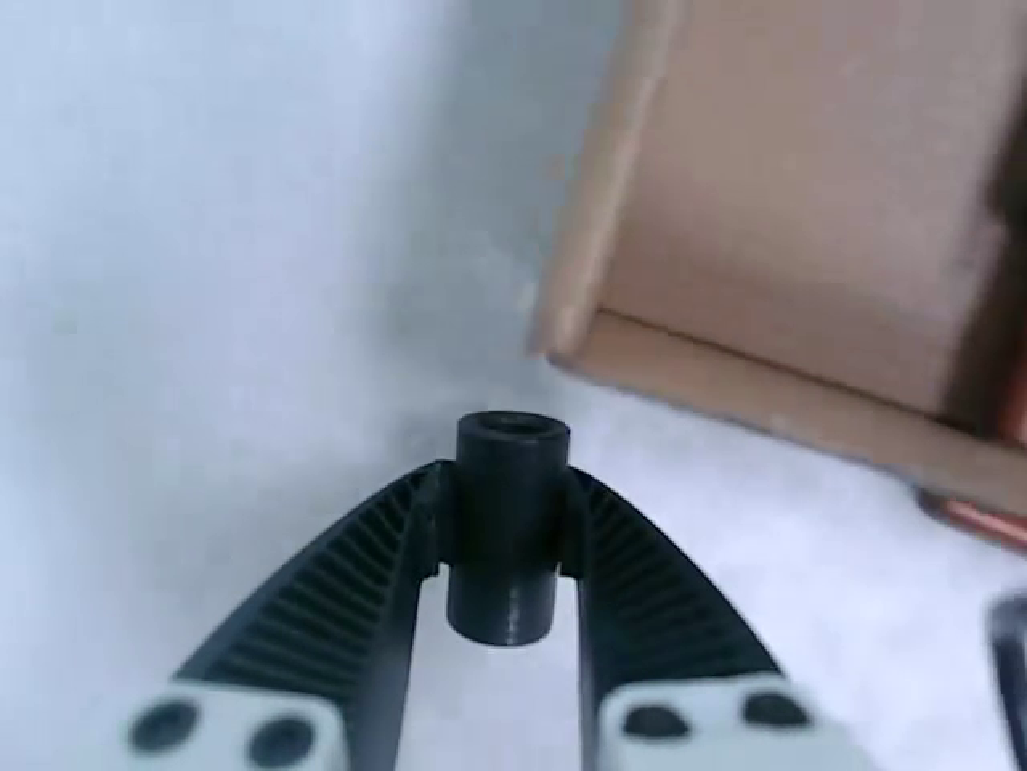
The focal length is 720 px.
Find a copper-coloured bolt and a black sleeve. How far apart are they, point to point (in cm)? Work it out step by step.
Copper-coloured bolt: at (978, 521), depth ≈ 12.4 cm
Black sleeve: at (506, 530), depth ≈ 12.0 cm
Offset in the image plane ≈ 8.0 cm
Depth offset = 12.4 - 12.0 = 0.4 cm
Total distance = sqrt(offset in the image plane^2 + depth offset^2) = sqrt(8.0^2 + 0.4^2) = 8.0 cm
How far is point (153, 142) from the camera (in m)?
0.134
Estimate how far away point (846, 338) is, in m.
0.125
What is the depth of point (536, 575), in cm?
12.4
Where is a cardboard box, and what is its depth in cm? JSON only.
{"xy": [771, 243], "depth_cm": 12.4}
